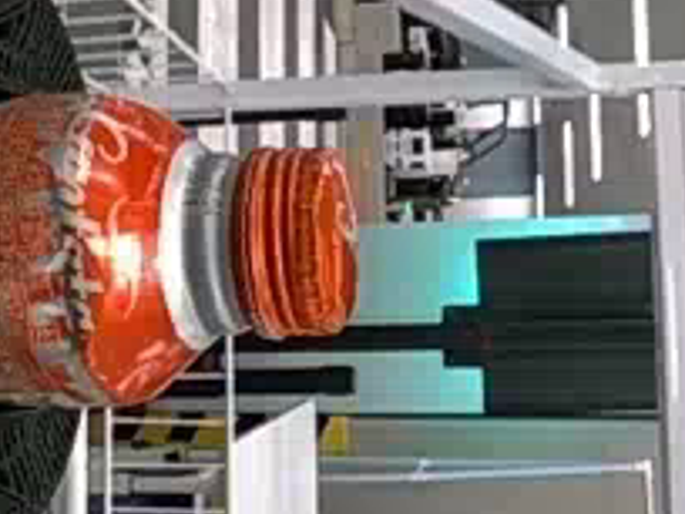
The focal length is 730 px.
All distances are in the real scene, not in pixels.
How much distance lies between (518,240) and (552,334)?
0.199 meters

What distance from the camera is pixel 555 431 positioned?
196.6cm

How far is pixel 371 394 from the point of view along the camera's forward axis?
6.862ft

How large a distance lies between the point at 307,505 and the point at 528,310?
62.3cm

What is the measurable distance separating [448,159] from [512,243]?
6543mm

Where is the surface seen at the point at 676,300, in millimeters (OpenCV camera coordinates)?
(180, 23, 390)

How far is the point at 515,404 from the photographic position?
4.500 ft

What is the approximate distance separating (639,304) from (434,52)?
7.267 metres

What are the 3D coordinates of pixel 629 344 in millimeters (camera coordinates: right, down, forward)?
(501, 152, 1265)

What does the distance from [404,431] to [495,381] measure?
75.8 centimetres

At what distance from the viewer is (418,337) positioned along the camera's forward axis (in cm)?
129.7

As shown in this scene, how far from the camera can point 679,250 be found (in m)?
0.391

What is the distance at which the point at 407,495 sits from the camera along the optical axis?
1.996 metres

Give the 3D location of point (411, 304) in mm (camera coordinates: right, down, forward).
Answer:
(197, 134, 2084)

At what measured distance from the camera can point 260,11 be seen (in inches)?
157.00

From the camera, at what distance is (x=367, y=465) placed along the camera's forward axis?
2034mm

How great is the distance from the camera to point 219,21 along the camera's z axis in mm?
3308

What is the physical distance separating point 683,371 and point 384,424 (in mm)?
1732
